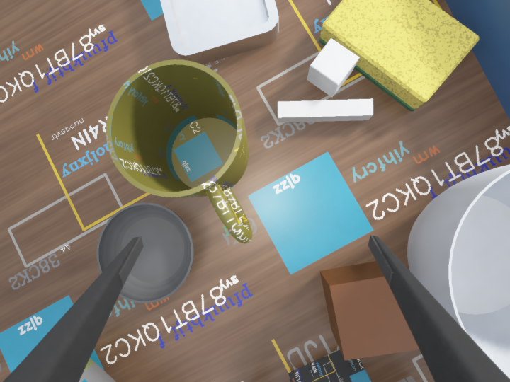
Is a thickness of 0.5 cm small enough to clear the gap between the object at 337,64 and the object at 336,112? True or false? true
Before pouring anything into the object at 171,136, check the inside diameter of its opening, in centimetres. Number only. 7.7
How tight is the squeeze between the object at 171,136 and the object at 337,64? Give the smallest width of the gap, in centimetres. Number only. 7.2
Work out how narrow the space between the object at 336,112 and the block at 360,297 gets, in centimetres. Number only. 12.1
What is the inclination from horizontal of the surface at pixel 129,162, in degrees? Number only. 88
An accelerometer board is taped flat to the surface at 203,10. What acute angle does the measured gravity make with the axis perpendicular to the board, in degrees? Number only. 0
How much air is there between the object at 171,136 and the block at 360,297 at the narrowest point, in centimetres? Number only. 6.3
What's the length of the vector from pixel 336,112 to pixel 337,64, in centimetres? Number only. 3.8
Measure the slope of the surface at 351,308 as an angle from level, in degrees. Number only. 0
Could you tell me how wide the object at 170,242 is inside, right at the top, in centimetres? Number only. 7.9
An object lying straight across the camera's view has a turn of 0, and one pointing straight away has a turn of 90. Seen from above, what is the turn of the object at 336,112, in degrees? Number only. 0
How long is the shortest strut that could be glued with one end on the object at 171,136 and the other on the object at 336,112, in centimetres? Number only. 3.1
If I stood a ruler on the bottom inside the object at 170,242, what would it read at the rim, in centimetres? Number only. 1.6
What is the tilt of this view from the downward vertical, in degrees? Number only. 6
